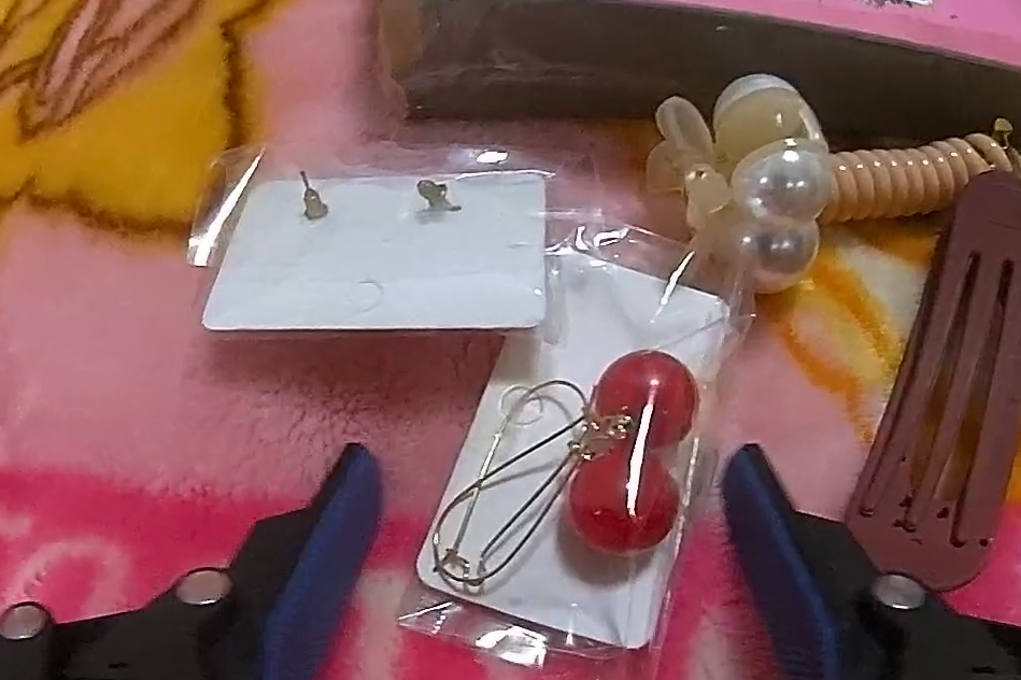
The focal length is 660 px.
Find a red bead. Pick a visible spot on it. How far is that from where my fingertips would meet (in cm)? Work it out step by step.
Where the fingertips would meet: pixel (546, 472), depth ~ 13.1 cm
Red bead: pixel (647, 386), depth ~ 10.5 cm
Forward = object depth - fingertip depth = 10.5 - 13.1 = -2.6 cm
Right of the fingertips ~ 1.6 cm
Down from the fingertips ~ -2.1 cm
Straight-line distance = sqrt(forward**2 + right**2 + down**2) = sqrt((-2.6)**2 + 1.6**2 + (-2.1)**2) = 3.7 cm
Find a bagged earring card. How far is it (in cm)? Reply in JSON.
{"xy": [581, 469], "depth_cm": 10.0}
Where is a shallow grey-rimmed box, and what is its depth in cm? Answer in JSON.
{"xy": [468, 52], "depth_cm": 13.5}
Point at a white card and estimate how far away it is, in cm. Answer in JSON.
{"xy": [384, 260], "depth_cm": 11.9}
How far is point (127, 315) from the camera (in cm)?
12.0
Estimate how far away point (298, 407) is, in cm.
11.6
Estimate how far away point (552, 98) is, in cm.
15.0
